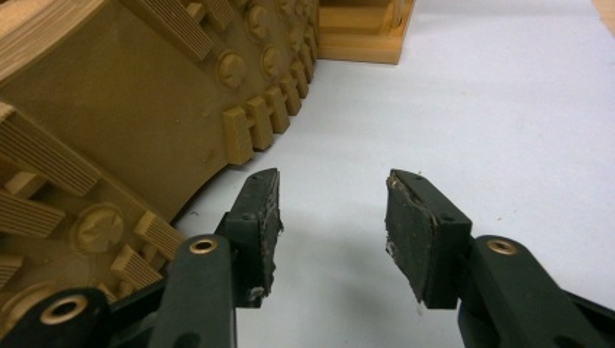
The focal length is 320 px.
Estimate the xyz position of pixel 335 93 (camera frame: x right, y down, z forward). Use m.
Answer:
(0.019, -0.053, 0.207)

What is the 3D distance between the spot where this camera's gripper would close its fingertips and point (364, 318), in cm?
4.7

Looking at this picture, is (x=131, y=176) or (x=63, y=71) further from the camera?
(x=131, y=176)

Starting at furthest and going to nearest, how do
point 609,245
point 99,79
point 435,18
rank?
1. point 435,18
2. point 609,245
3. point 99,79

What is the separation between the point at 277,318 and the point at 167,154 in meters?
0.08

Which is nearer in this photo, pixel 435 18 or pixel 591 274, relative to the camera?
pixel 591 274

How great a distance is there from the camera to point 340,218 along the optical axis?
0.14m

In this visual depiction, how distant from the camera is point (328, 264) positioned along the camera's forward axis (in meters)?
0.13

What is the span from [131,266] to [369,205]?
100 millimetres

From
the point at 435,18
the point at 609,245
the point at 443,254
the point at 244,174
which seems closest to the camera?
the point at 443,254

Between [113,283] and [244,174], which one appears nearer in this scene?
[113,283]

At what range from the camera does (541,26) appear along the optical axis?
229mm

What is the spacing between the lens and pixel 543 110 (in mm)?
174

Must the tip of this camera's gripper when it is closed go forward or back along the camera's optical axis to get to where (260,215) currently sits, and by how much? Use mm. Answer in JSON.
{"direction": "back", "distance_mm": 38}

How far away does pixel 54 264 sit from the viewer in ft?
0.29

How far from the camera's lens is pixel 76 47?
0.09m

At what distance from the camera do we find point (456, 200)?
0.472ft

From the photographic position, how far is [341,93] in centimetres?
20.6

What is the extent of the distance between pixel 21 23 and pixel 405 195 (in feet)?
0.40

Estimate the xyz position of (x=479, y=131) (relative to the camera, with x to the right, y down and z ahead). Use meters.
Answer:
(0.094, -0.024, 0.170)

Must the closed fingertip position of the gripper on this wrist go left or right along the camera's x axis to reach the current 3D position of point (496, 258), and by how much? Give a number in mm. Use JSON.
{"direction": "right", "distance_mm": 29}

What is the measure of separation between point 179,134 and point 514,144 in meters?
0.16

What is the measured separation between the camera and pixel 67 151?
8.4 cm

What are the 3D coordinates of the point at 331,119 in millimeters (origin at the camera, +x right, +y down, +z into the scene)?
(15, -33, 190)

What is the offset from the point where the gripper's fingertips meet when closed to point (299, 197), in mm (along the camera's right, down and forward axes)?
(-12, 3, 44)

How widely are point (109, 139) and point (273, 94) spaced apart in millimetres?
83

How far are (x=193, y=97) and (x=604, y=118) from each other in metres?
0.21
